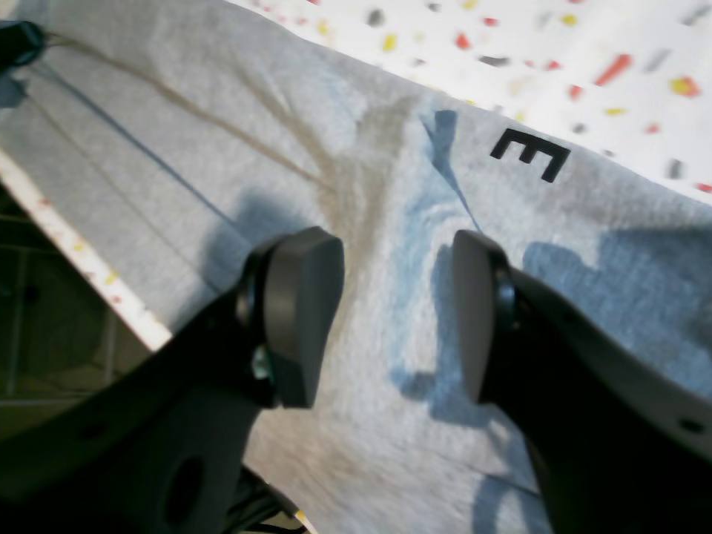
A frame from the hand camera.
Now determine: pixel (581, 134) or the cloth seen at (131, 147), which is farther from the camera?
The cloth seen at (131, 147)

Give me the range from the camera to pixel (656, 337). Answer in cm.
Approx. 19.4cm

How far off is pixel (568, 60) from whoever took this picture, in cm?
Approx. 23.2cm

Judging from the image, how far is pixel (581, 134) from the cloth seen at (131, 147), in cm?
Approx. 32.0cm

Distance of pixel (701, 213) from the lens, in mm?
Approx. 192mm

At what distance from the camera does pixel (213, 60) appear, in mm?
Approx. 310mm

